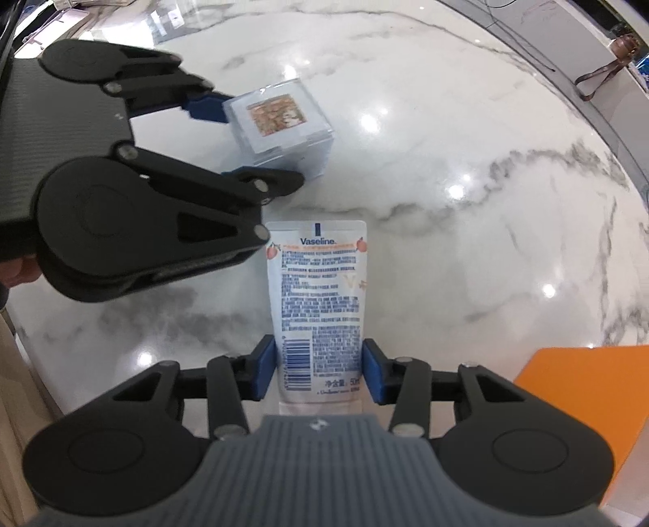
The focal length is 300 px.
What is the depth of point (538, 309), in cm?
19.1
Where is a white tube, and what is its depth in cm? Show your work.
Location: (316, 260)
Edge pixels: (272, 318), (363, 316)
Size in pixels = √((363 - 272)² + (318 - 316)²) = 91 px
Actual size ≈ 4.0 cm
Distance = focal length · actual size / size in pixels = 300 · 4.0 / 91 = 13.2 cm
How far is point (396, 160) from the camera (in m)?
0.20
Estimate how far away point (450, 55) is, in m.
0.23
